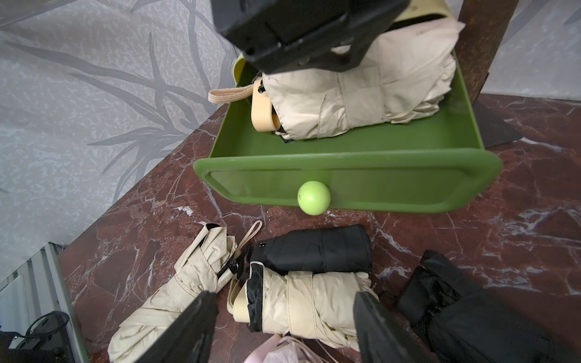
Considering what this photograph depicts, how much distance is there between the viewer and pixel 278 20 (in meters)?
0.074

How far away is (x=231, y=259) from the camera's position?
301 millimetres

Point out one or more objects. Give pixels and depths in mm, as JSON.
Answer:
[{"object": "counter", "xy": [471, 220], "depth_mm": 267}, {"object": "green drawer", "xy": [346, 175], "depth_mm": 125}]

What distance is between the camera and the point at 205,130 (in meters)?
0.594

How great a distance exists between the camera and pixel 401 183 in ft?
0.388

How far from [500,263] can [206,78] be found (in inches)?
30.48

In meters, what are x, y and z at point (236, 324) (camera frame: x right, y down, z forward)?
(-0.063, 0.177, 0.272)

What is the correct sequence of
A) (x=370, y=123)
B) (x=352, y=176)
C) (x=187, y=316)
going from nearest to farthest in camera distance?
1. (x=187, y=316)
2. (x=352, y=176)
3. (x=370, y=123)

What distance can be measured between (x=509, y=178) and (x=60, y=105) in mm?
831

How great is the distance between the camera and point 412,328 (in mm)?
208

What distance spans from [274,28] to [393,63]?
0.358 ft

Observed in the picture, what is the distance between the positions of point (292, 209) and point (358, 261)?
0.472 feet

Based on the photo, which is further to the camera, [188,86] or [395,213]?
[188,86]

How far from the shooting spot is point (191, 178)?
48.2 cm

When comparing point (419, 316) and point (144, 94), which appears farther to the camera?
point (144, 94)

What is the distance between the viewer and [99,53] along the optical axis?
46.4 cm

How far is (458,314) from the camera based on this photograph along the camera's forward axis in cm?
17.9

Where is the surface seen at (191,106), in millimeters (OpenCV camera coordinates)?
(-296, -230, 654)
